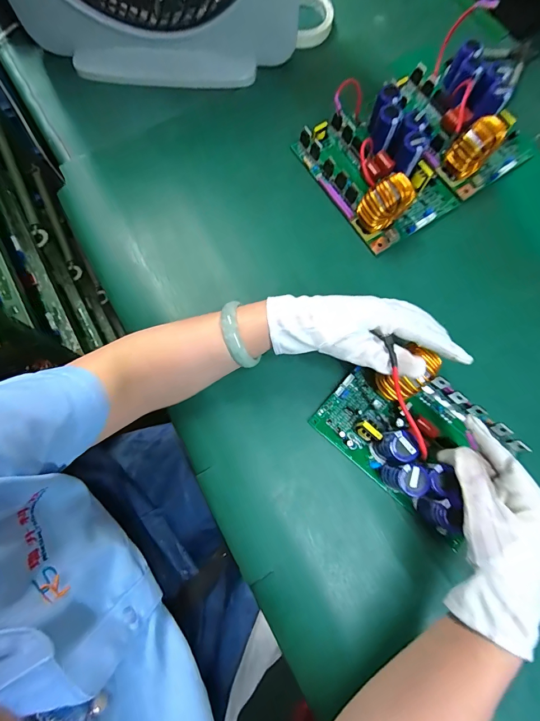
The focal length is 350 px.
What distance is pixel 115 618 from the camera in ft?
0.91

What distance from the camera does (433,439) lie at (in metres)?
0.37

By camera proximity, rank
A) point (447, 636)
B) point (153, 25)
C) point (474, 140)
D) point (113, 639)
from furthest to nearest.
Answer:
1. point (153, 25)
2. point (474, 140)
3. point (447, 636)
4. point (113, 639)

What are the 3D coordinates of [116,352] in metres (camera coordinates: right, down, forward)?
(-0.151, -0.008, 0.341)

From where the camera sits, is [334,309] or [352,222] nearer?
[334,309]

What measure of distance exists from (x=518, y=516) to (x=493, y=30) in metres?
0.69

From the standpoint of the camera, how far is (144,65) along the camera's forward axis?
19.21 inches

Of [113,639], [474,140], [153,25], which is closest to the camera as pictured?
[113,639]

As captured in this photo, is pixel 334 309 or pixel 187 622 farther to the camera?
pixel 187 622

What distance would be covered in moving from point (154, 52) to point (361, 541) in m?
0.67

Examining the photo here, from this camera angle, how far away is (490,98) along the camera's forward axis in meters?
0.45

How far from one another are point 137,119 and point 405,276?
0.42 meters

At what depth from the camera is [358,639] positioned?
1.127ft

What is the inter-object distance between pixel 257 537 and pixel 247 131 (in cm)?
53.1

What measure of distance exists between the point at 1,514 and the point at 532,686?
1.683ft

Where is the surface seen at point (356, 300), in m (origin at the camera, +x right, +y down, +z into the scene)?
(0.081, -0.056, 0.324)

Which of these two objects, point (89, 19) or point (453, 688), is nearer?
point (453, 688)

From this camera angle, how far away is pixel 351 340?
311mm

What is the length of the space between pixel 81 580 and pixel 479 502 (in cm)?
31.5

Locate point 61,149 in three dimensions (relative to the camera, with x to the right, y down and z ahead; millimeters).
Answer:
(-281, -284, 469)

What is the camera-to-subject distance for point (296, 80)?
504 millimetres

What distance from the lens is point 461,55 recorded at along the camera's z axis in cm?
46.1

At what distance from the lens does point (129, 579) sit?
12.08 inches
